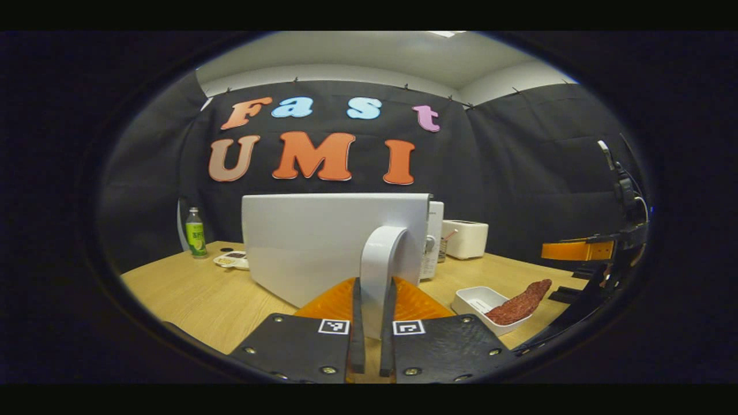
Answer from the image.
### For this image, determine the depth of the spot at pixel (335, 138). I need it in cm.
90.2

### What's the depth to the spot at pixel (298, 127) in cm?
86.1

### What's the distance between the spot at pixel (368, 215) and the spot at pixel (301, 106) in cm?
109.0

